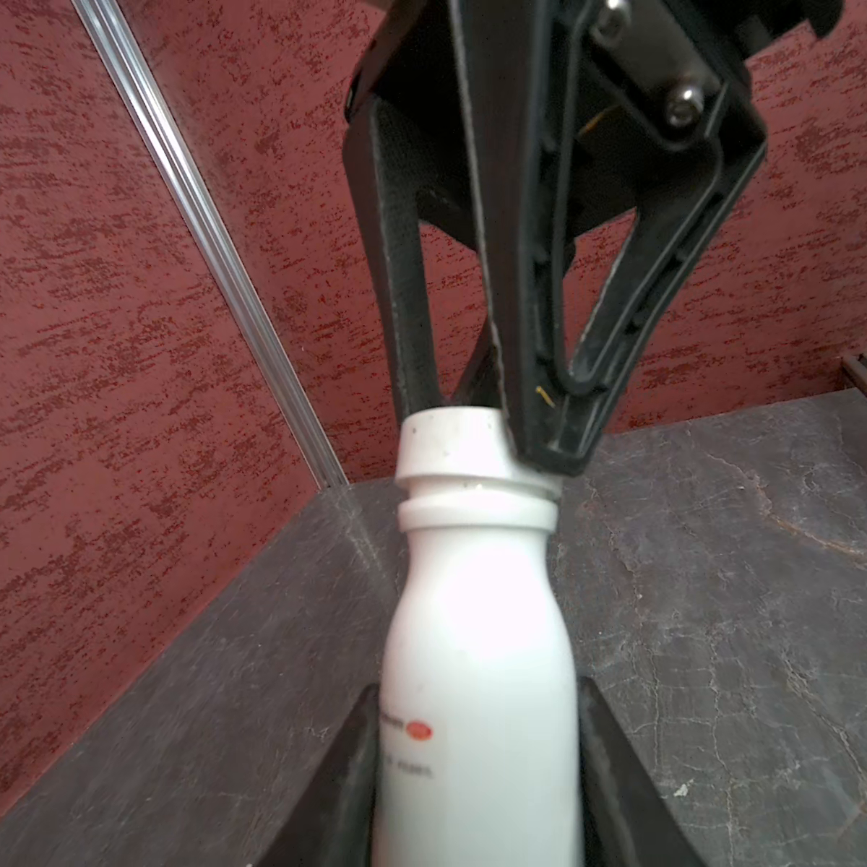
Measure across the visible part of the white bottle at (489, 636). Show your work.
Physical span ≈ 3.0 cm
Opposite edges: (387, 636), (568, 636)
Span in pixels = 568 - 387 = 181 px
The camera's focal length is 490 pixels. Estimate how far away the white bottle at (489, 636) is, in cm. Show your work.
Distance = focal length · physical span / span in pixels = 490 · 3.0 / 181 = 8.1 cm
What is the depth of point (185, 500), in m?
0.60
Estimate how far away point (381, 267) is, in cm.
11.0
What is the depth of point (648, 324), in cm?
9.4
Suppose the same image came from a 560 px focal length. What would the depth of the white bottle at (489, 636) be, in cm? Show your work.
Distance = focal length · physical span / span in pixels = 560 · 3.0 / 181 = 9.3 cm
